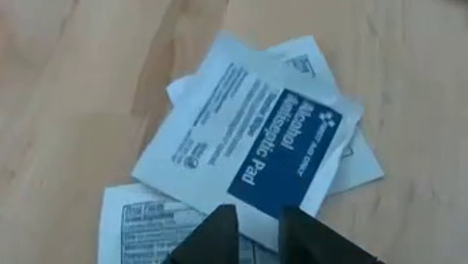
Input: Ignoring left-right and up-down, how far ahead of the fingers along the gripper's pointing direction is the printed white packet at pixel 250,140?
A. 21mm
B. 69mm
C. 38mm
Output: A
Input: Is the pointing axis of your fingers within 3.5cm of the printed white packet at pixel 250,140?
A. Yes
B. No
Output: A
